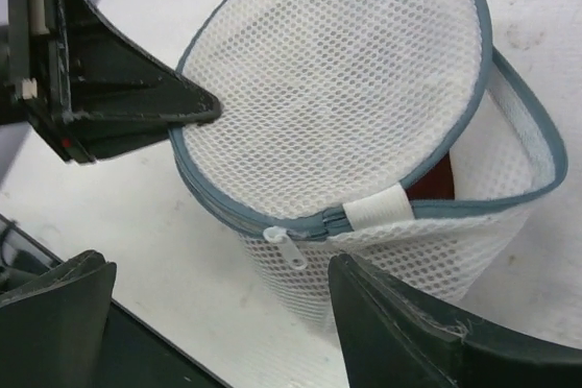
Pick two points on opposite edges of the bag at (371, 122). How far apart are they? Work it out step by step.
True size ≈ 13.6 cm
Opposite edges: (239, 233), (490, 25)
Apparent size = √((490 - 239)² + (233 - 25)²) = 326 px
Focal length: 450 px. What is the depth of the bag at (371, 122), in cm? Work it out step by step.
Depth = focal length · true size / apparent size = 450 · 13.6 / 326 = 18.8 cm
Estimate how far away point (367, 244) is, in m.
0.187
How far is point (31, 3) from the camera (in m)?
0.240
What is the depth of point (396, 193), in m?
0.173
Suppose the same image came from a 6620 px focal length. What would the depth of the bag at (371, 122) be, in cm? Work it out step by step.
Depth = focal length · true size / apparent size = 6620 · 13.6 / 326 = 276.2 cm
